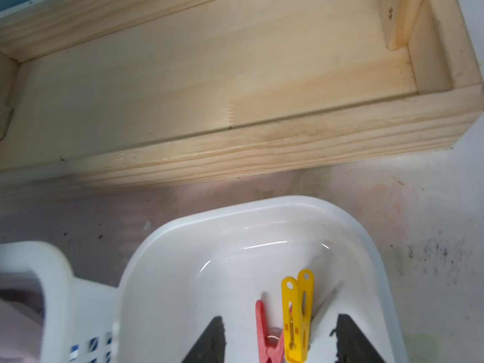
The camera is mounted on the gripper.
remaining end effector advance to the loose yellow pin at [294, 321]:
1.4 in
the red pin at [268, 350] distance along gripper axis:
1.4 in
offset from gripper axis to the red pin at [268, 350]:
Left 0.2 in, down 2.9 in
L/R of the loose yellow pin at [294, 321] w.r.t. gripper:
Right
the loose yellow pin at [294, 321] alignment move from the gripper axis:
Right 0.5 in, down 1.8 in
